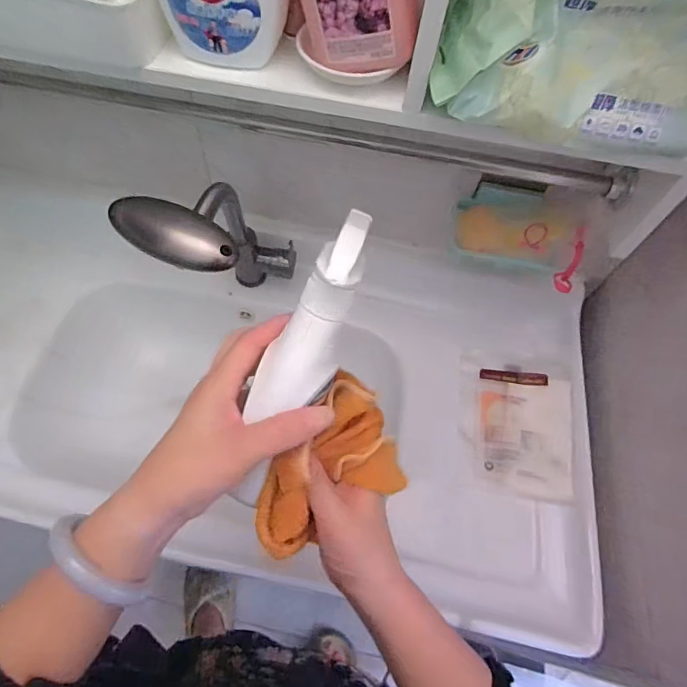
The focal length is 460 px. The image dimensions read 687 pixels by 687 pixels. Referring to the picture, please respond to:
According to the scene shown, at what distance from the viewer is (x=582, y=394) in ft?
2.147

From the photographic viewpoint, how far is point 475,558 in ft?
1.980

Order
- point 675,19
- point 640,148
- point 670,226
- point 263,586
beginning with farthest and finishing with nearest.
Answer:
1. point 263,586
2. point 670,226
3. point 640,148
4. point 675,19

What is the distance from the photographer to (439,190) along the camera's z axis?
0.679 meters

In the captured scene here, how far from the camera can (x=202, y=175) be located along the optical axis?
640 millimetres

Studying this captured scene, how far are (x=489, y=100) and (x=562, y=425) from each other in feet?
1.484

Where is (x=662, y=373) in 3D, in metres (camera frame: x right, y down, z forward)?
(0.356, 0.032, 0.535)

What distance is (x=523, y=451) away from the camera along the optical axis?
629mm

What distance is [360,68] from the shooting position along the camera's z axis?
36.9 cm

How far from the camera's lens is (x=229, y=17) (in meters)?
0.347

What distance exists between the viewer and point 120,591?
27.3 centimetres

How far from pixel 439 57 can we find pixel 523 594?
1.903 ft

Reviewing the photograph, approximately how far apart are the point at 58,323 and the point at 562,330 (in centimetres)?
76.0

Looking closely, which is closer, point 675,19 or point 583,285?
point 675,19

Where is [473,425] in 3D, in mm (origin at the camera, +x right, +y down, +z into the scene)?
(177, 109, 652)

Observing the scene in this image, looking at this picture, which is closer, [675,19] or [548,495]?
[675,19]

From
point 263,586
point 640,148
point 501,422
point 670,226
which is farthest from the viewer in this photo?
point 263,586

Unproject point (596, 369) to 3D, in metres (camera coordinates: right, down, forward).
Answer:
(0.348, 0.033, 0.657)

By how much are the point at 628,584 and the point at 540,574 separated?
0.088 m

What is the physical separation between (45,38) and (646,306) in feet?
2.421

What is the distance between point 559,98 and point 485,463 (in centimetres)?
44.4

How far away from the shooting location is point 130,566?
0.893 ft

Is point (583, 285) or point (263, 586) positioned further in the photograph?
point (263, 586)
